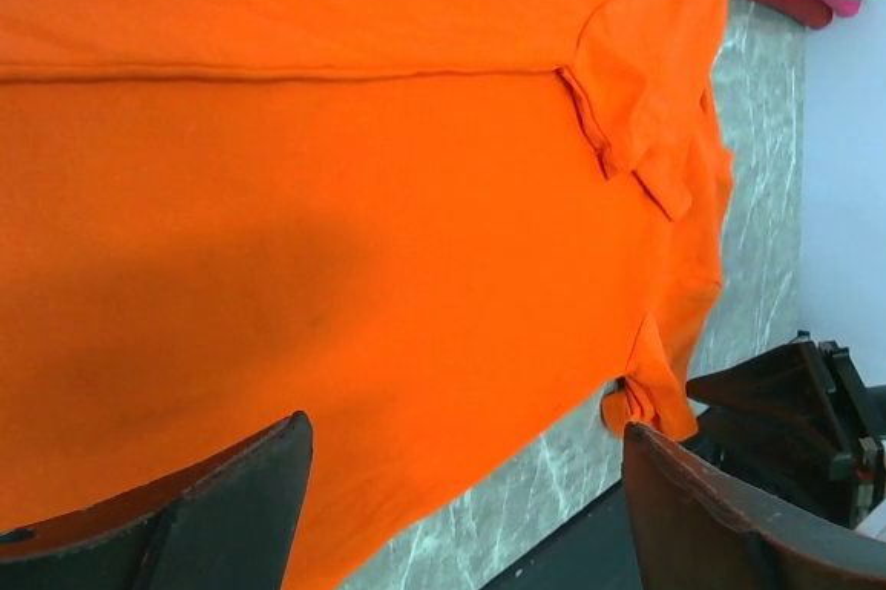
> What's the distance between the gripper's fingertips and the orange cloth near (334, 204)? Tell me briefly.
Close to 14.4 cm.
